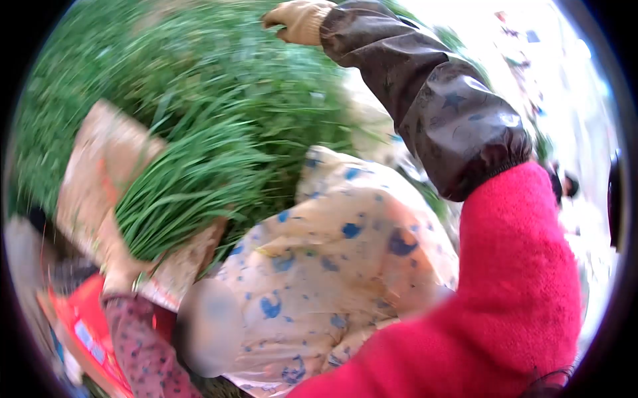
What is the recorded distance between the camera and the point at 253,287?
324mm

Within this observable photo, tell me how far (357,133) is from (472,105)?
47.8 centimetres

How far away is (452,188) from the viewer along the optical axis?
140mm

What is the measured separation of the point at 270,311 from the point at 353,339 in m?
0.15

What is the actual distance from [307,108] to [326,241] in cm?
32.5

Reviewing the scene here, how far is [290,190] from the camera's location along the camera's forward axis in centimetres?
56.8

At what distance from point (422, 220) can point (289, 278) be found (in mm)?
273

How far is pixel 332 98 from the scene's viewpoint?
50.2 cm

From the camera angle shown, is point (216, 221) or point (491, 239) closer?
point (491, 239)

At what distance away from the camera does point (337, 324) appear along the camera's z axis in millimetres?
358

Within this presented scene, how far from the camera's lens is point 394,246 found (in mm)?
278

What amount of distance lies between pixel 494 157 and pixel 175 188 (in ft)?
1.34

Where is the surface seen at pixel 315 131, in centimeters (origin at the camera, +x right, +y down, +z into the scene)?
(0.5, -18.1, 51.0)

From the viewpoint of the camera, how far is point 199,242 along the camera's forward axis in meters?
0.35

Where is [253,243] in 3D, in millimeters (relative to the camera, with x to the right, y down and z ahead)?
(-132, 92, 428)

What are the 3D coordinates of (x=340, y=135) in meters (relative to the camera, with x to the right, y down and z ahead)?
(0.078, -0.187, 0.560)

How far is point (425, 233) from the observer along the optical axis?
27.1 centimetres

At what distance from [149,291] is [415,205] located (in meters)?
0.54

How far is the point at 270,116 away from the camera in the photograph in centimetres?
45.2
